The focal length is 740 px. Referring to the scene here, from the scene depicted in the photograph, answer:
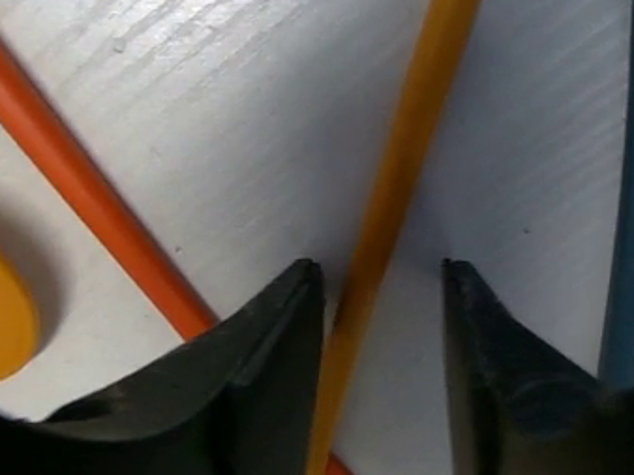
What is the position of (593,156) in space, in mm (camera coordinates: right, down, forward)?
(54, -16, 139)

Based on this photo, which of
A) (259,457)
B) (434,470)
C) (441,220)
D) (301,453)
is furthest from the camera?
(434,470)

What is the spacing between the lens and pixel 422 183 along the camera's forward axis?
0.471ft

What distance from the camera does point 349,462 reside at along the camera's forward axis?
0.171m

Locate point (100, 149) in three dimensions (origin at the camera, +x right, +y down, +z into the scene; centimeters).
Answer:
(-4.1, -1.7, 14.5)

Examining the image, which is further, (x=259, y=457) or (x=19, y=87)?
(x=19, y=87)

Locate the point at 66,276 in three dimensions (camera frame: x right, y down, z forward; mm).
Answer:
(-50, 8, 156)

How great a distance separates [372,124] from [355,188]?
0.044 ft

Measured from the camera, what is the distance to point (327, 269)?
0.152 meters

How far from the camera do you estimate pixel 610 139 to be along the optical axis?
138 mm

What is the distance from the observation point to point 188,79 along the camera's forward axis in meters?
0.138

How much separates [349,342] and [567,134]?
6.2 cm

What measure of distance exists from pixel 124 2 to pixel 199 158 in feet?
0.102

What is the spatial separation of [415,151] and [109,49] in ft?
0.193

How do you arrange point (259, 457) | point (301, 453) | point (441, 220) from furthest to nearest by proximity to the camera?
point (441, 220) → point (301, 453) → point (259, 457)

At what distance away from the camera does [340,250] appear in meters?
0.150

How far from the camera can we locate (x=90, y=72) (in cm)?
13.9

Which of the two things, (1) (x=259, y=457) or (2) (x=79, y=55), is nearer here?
(1) (x=259, y=457)

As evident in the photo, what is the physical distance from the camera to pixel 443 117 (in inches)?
5.43

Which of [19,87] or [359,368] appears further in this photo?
[359,368]

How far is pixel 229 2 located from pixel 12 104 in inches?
1.71

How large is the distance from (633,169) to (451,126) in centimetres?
3.7

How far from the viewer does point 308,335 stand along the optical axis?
13.1cm
